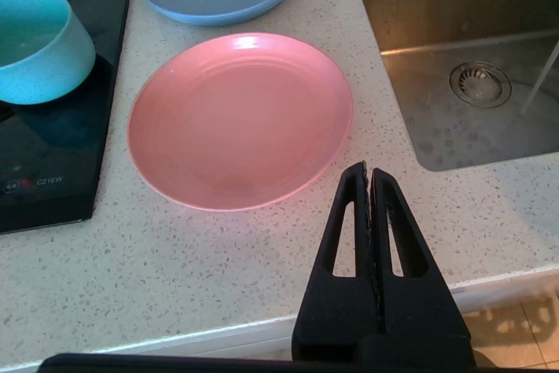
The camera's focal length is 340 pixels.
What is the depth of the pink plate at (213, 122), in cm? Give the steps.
Physical size ~ 20.7 cm
Endpoints: (128, 122), (351, 122)
Apparent size = 351 - 128 = 223 px
Distance = focal length * physical size / apparent size = 340 * 20.7 / 223 = 31.6 cm
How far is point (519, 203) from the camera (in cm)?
29.4
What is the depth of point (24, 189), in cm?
30.3
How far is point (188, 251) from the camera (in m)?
0.279
